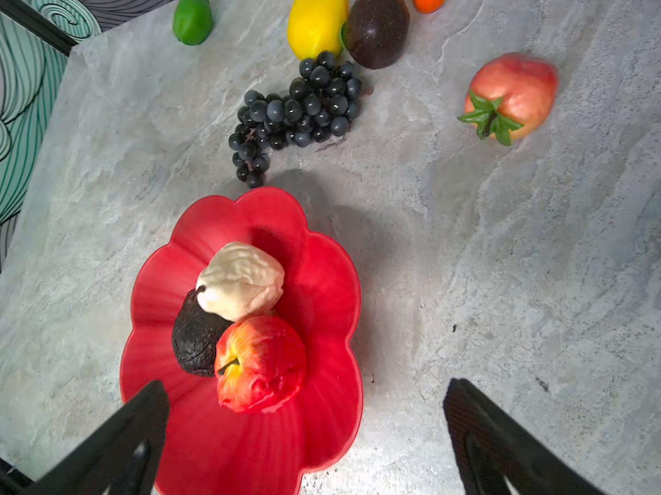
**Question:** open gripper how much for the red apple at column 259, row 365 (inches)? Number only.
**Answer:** 2.8

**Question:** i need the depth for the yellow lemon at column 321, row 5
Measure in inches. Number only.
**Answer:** 12.3

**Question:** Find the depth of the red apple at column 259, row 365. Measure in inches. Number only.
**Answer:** 8.6

